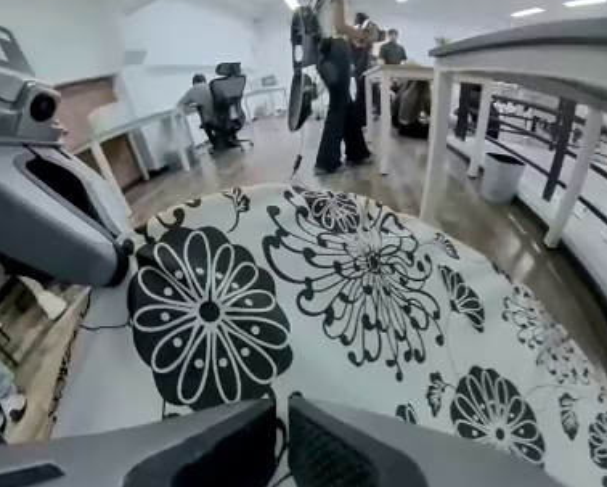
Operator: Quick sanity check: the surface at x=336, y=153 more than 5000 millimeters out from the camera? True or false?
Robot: False
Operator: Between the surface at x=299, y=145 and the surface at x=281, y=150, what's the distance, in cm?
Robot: Approximately 25.9 centimeters.
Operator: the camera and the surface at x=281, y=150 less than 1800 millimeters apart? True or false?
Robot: False
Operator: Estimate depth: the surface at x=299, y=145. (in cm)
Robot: 300.6 centimeters from the camera.
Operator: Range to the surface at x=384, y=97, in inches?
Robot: Roughly 60.3 inches.
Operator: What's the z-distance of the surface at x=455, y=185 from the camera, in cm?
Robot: The depth is 158.3 centimeters.
